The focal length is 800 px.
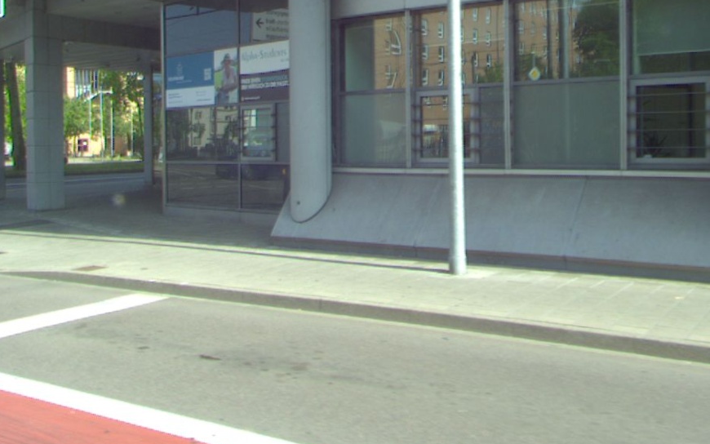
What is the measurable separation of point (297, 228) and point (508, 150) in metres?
3.22

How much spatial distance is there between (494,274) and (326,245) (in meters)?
2.87

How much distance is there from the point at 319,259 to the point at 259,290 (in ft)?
6.85

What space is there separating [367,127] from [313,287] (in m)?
4.38

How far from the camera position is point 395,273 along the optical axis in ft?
30.7

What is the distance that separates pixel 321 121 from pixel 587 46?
504 cm

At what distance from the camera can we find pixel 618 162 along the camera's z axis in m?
9.65

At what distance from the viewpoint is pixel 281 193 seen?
1411cm

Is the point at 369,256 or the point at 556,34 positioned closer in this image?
the point at 369,256

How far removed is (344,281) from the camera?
29.3 ft

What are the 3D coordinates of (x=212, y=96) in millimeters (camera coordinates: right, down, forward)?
(-2742, -2320, 15318)

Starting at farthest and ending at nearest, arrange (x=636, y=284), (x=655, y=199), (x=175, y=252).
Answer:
(x=175, y=252) → (x=655, y=199) → (x=636, y=284)

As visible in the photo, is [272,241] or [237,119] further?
[237,119]

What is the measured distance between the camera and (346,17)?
11.6m

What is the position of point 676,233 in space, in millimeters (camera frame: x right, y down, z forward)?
(3483, 109, 8667)

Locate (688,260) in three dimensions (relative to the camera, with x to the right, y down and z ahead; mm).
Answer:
(3482, 385, 8397)

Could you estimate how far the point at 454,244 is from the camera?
905 cm

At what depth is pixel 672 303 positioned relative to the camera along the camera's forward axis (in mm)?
7396

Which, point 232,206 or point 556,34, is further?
point 232,206

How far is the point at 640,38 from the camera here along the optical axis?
31.6 feet

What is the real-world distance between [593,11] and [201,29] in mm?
7728

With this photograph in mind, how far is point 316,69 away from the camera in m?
11.4

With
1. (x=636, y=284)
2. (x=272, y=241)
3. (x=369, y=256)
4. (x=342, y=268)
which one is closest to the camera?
(x=636, y=284)
